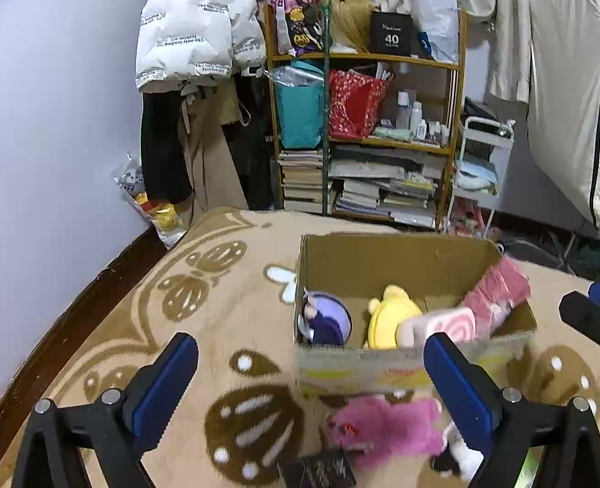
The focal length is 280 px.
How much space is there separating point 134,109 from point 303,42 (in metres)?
0.735

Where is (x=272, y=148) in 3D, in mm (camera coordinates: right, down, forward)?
(-116, -401, 1143)

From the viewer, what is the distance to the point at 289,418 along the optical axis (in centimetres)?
25.9

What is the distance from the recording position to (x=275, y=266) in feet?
1.452

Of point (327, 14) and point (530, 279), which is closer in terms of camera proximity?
point (530, 279)

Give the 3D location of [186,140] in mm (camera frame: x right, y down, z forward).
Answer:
(-425, -390, 954)

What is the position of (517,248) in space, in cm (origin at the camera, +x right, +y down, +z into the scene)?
(98.8, 1.0, 101.4)

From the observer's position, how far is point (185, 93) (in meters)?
0.836

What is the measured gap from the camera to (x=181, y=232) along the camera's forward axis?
115.4cm

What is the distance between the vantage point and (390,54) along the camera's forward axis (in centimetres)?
77.2

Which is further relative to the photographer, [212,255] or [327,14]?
[327,14]

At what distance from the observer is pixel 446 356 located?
0.085 meters

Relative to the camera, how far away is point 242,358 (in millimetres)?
313

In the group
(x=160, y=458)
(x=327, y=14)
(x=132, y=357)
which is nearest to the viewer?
(x=160, y=458)

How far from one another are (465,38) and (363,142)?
559mm

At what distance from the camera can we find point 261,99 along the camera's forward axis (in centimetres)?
109.1

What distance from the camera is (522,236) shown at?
1150mm

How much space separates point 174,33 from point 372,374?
2.937ft

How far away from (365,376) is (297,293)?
100 mm

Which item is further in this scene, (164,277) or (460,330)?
(164,277)

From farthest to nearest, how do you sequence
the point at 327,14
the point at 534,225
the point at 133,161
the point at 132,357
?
the point at 534,225, the point at 133,161, the point at 327,14, the point at 132,357

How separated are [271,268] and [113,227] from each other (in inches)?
38.21

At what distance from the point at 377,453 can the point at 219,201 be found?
1.096 metres
